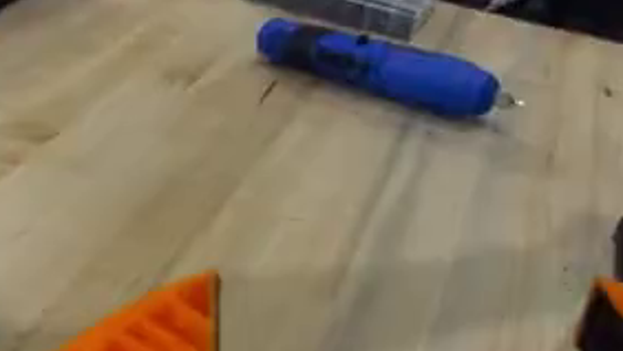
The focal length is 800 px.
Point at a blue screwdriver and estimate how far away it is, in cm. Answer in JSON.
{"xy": [431, 80], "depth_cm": 64.1}
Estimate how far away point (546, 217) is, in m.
0.550
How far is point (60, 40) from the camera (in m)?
0.700
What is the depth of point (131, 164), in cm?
54.7
